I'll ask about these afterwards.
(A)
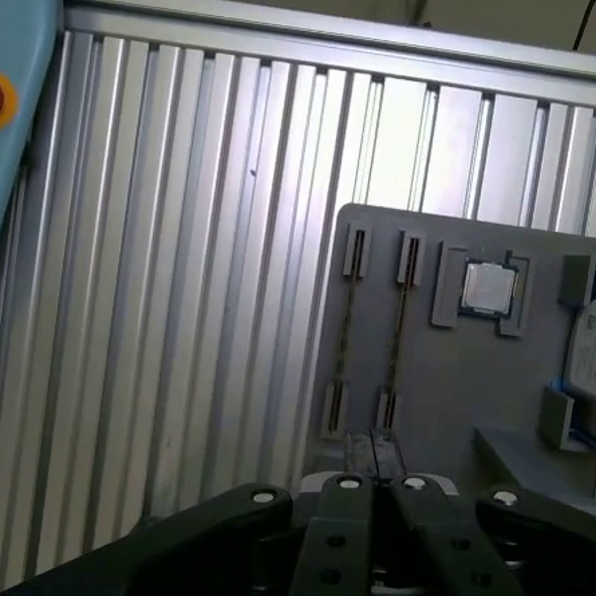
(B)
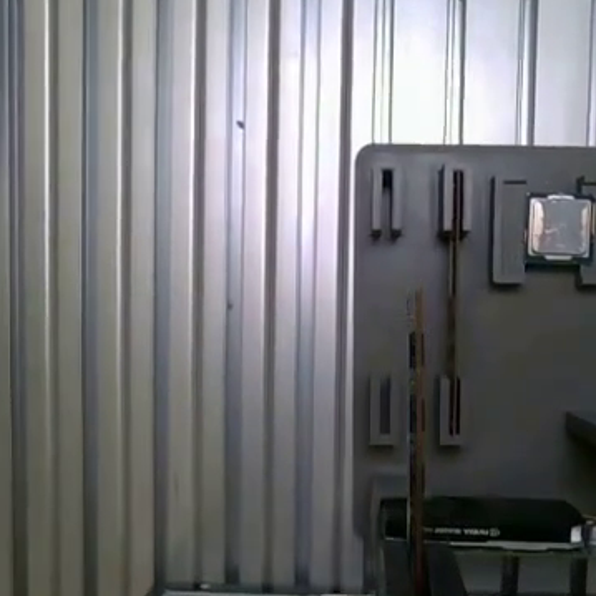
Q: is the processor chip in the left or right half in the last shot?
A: right
